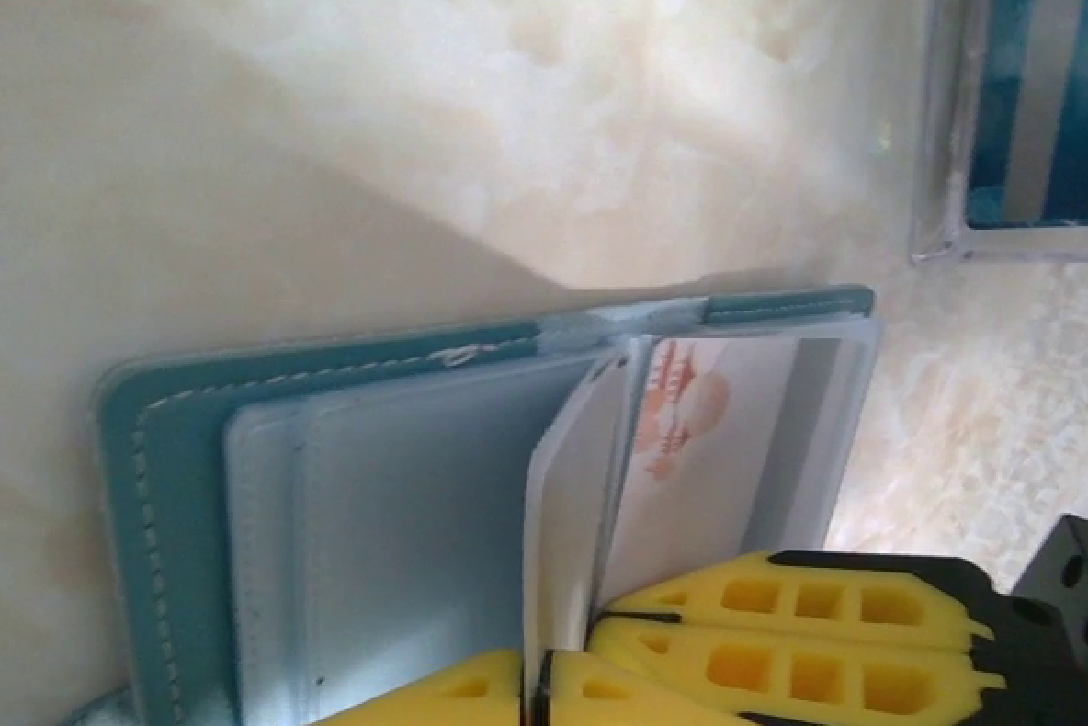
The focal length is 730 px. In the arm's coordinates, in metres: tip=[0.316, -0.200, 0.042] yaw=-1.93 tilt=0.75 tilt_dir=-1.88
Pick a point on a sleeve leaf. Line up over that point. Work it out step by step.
Sleeve leaf: pixel (570, 510)
Spot straight below the gripper: (441, 610)
Gap right in the image ≈ 0.019 m
Gap up in the image ≈ 0.012 m
Image right, in the arm's axes = (cos(yaw), sin(yaw)) = (cos(-1.93), sin(-1.93)) = (-0.352, -0.936)
Image up, in the arm's axes = (-sin(yaw), cos(yaw)) = (0.936, -0.352)
Move = gap right * image right + gap up * image up = 0.019 * (-0.352, -0.936) + 0.012 * (0.936, -0.352) = (0.005, -0.022) m
New position = tip + move = (0.316, -0.200) + (0.005, -0.022) = (0.321, -0.222) m
Distance to move = sqrt(0.005^2 + (-0.022)^2) = 0.023 m
Lined up to begin with (within 0.02 m)? 0.023 >= 0.02, so no
